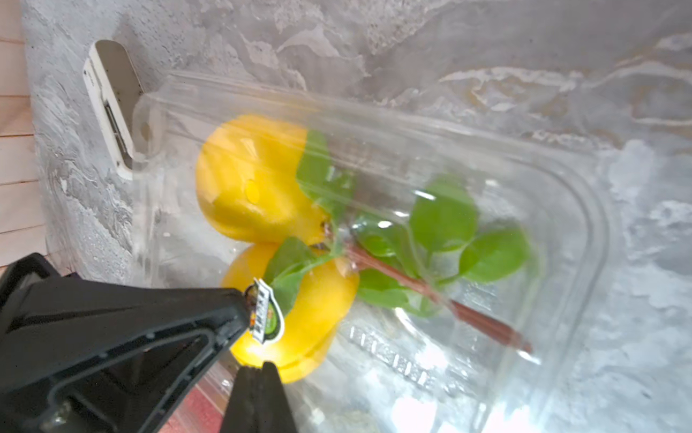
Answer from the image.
Camera distance of the sticker located at x=265, y=317? A rough figure will do. 12 cm
Estimate how far from the lens point x=330, y=386 is. A rough figure will do. 22 cm
Quick one: depth of point x=256, y=319? A rough figure will do. 13 cm
If you measured straight from point x=519, y=349 to the sticker located at x=265, y=317 with a ruler, what would you get? A rough figure will do. 10 cm
Measured from the camera, is point x=651, y=81 farther than point x=211, y=62? no
Determine the additional camera distance of point x=519, y=349 over point x=672, y=342. A rough figure will do. 2 cm
What's the z-distance of point x=416, y=124 from the camera? A rough figure will do. 16 cm
